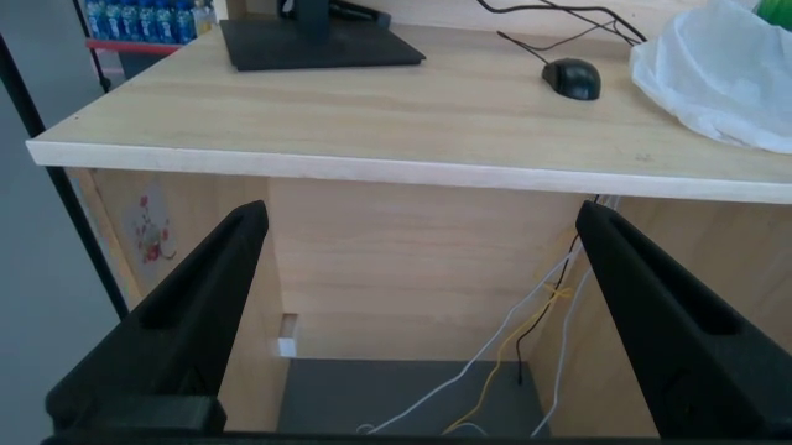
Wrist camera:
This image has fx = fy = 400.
Operator: Which side of the mouse is the bag @ (713, 68) on in the image, left or right?
[A] right
[B] left
Robot: [A]
Operator: Is the mouse too wide for a 0.038 m grip?
[A] No
[B] Yes
Robot: [B]
